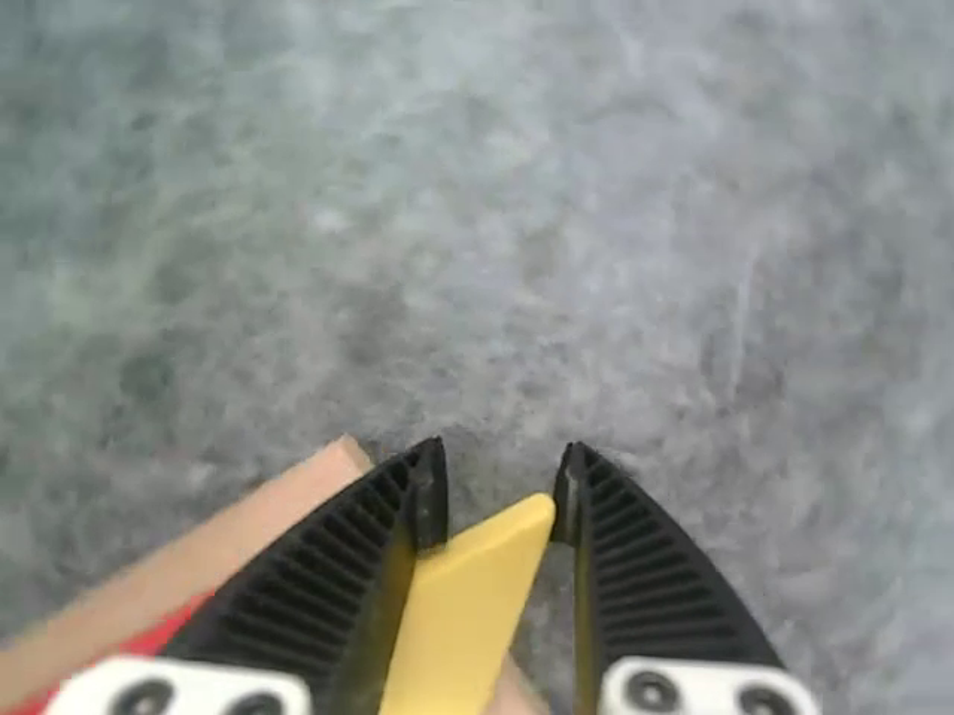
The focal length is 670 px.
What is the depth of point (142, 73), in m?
0.116
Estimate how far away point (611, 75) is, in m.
0.121
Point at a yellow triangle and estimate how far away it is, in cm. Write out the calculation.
Location: (452, 584)
Opposite edges: (412, 586), (516, 624)
Size in the image = √((516 - 412)² + (624 - 586)²) = 111 px
Actual size ≈ 1.9 cm
Depth = focal length × actual size / size in the image = 670 × 1.9 / 111 = 11.5 cm
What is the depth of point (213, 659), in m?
0.077
